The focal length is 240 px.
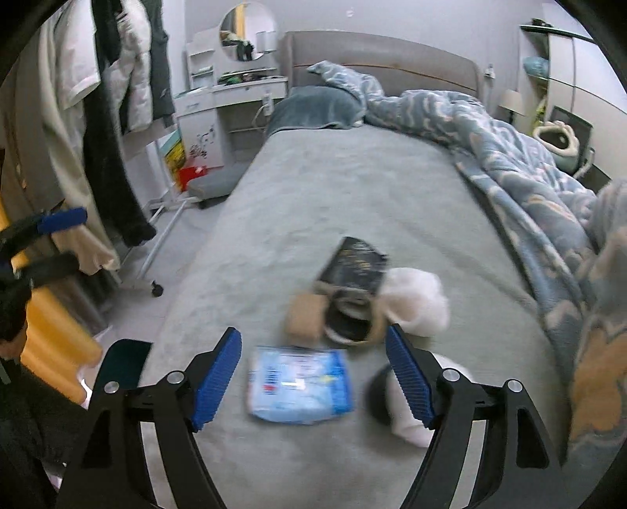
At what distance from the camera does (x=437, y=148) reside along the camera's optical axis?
0.68m

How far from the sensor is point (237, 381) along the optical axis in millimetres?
170

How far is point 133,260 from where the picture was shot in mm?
922

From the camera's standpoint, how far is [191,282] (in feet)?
0.87

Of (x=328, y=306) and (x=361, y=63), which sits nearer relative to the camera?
(x=328, y=306)

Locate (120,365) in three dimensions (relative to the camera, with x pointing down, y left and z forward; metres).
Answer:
(0.210, 0.401, 0.346)

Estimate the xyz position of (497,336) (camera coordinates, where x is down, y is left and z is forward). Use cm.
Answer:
(7.4, -18.7, 18.3)

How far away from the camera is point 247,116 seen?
1488 mm

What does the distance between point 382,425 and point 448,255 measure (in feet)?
0.73

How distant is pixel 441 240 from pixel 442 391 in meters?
0.28

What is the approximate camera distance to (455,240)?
29.6cm

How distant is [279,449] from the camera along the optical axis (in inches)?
5.11

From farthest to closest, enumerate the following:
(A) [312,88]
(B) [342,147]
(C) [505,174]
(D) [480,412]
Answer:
(A) [312,88]
(B) [342,147]
(C) [505,174]
(D) [480,412]

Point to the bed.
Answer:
(352, 188)

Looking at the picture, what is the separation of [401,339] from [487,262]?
0.26m

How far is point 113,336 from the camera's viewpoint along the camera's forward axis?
2.106ft

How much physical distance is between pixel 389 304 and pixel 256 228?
0.22 meters

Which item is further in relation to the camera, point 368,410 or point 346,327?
point 346,327

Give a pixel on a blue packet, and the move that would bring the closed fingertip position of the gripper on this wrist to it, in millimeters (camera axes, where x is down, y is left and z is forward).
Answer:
(299, 385), offset (48, 10, 23)
